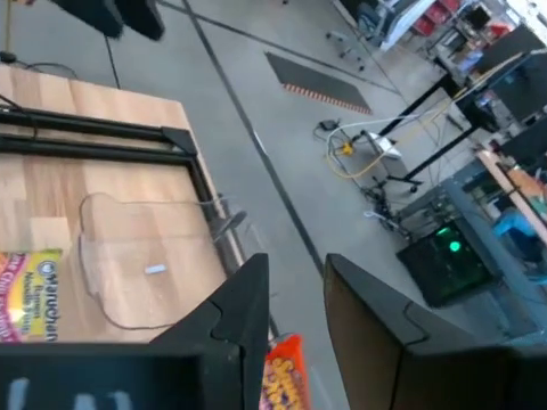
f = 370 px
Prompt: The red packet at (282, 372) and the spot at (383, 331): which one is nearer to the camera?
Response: The spot at (383, 331).

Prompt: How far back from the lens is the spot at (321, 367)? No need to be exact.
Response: ~170cm.

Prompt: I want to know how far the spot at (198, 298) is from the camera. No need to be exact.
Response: ~55cm.

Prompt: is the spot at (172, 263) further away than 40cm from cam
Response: Yes.

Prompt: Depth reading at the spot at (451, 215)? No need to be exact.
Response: ~271cm.

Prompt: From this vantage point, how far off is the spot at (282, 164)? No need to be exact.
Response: ~243cm.

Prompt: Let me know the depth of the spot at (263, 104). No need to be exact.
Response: ~275cm.

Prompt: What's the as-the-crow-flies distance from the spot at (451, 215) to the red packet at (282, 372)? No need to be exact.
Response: ~259cm.

